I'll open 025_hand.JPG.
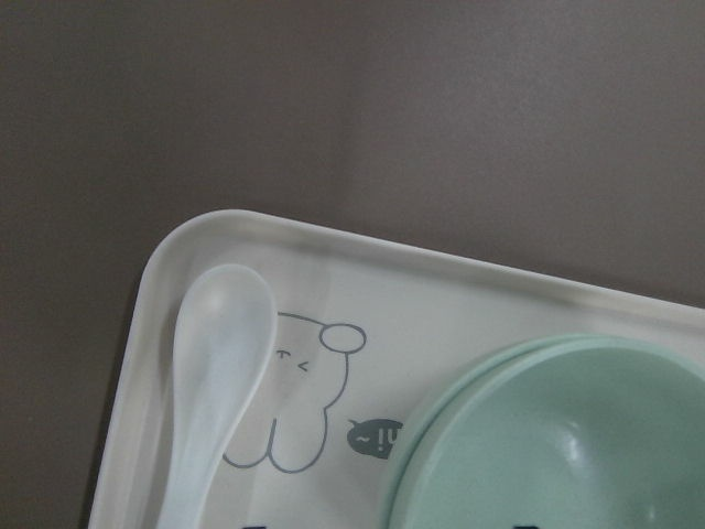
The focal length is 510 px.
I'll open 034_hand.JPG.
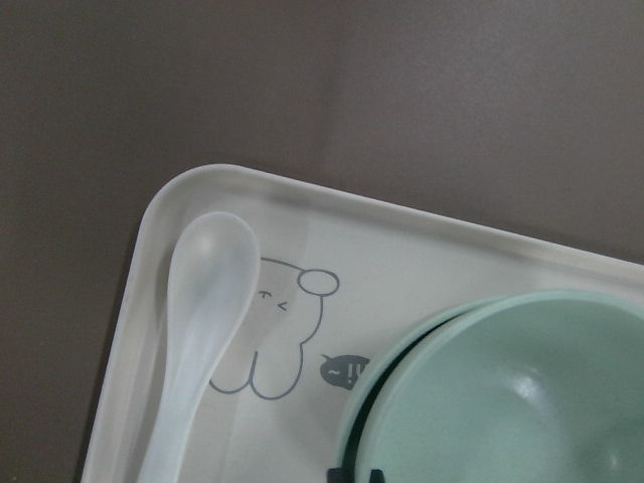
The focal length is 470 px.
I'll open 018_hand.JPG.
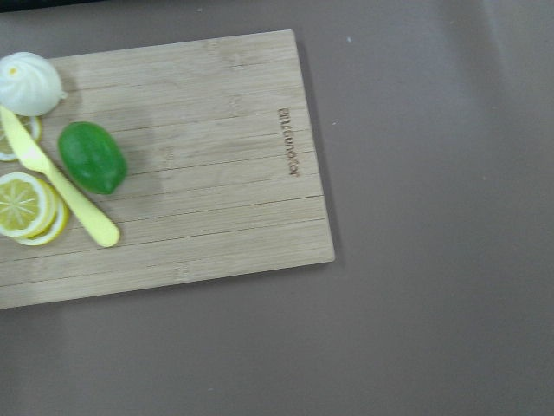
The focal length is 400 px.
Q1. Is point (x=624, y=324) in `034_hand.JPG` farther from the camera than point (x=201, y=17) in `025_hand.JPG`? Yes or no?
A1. No

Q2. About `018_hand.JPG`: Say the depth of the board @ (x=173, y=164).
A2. Approx. 0.390 m

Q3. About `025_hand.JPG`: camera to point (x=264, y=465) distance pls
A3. Approx. 0.203 m

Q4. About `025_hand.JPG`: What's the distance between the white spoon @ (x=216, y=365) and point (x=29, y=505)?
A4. Approx. 0.089 m

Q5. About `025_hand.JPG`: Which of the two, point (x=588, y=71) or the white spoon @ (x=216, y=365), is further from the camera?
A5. Point (x=588, y=71)

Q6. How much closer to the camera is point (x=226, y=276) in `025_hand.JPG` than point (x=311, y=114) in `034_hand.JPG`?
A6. 0.034 m

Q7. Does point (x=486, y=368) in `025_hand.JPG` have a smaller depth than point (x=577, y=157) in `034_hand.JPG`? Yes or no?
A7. Yes

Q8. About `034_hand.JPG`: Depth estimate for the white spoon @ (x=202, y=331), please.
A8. Approx. 0.196 m

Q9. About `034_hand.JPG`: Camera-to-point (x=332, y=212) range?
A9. Approx. 0.214 m

